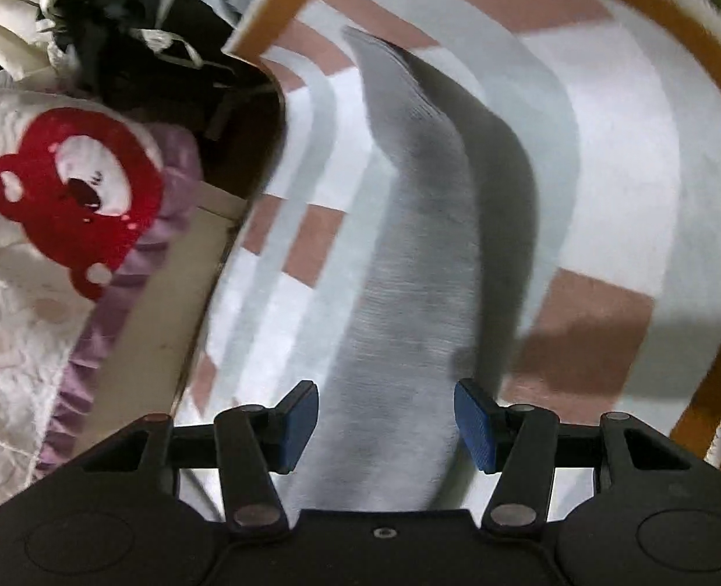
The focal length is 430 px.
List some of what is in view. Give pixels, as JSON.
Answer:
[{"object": "checked mat", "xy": [593, 168]}]

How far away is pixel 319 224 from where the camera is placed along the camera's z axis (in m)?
0.295

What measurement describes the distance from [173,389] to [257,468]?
0.513 m

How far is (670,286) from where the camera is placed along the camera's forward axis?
0.120 meters

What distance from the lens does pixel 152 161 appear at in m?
0.396

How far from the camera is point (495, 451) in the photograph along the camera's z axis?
9.4cm

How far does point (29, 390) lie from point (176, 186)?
32.0 centimetres

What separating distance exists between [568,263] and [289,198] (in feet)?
0.826

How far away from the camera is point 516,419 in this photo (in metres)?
0.093

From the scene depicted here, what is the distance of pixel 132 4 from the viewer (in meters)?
0.298

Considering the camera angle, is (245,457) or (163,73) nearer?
(245,457)

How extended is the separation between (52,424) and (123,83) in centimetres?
43.4

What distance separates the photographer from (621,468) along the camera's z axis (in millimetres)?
63

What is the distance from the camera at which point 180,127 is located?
41.1cm

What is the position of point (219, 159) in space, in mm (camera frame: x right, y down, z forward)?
(-171, -159, 484)

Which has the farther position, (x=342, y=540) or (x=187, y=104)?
(x=187, y=104)

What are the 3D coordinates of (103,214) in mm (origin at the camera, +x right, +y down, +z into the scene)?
(-279, -84, 403)

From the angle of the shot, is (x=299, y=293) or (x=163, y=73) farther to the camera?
(x=163, y=73)
